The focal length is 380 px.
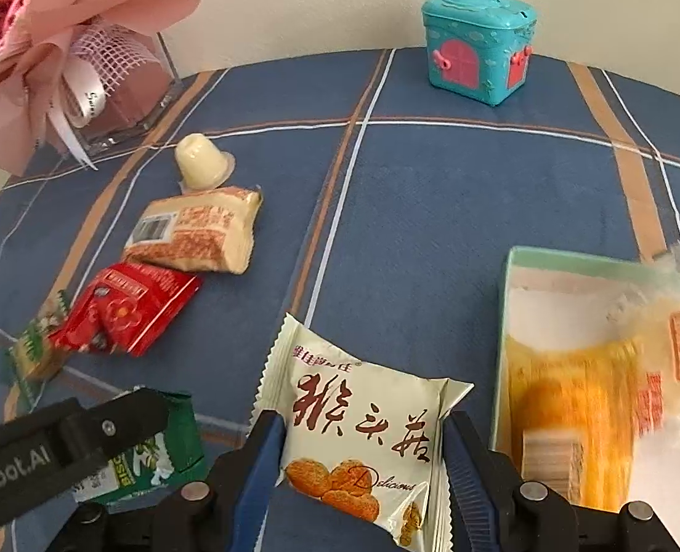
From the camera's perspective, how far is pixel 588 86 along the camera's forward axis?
0.931 feet

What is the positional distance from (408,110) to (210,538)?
0.301 meters

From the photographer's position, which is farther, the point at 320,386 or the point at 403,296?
the point at 403,296

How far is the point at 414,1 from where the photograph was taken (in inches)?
12.38

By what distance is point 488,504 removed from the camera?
0.064m

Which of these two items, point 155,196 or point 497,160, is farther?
point 155,196

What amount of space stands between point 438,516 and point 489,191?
0.188m

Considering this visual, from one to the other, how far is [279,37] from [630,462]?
1.563 ft

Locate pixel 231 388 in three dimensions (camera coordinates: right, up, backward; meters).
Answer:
(-0.056, -0.057, -0.183)

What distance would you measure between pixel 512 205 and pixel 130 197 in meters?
0.301

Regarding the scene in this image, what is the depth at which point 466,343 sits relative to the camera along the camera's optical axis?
17.2 centimetres

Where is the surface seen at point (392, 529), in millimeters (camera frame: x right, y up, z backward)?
(15, -75, -93)

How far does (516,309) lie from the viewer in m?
0.168

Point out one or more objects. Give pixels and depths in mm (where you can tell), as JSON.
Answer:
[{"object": "teal toy house", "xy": [479, 44], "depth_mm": 235}, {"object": "cream mushroom biscuit packet", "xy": [361, 427], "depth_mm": 109}, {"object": "flower bouquet", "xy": [44, 39]}, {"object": "green-rimmed snack box", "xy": [512, 279], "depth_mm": 169}]

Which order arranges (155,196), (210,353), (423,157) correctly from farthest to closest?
(155,196) > (423,157) > (210,353)

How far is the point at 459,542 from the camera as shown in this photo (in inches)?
4.81

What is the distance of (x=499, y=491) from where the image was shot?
6.7 centimetres

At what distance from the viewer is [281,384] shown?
127mm
